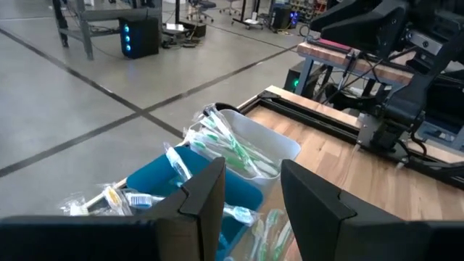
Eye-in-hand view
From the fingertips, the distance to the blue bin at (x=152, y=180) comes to 33.6 centimetres.
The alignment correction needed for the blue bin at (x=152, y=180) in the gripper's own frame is 15.0 centimetres to the left and 16.0 centimetres down.
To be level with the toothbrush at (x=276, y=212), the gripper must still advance 24.2 centimetres.
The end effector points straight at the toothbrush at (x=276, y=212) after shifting 6.5 centimetres to the right and 21.8 centimetres down.
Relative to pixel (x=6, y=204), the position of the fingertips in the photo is higher.
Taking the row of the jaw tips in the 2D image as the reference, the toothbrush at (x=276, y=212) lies below it.
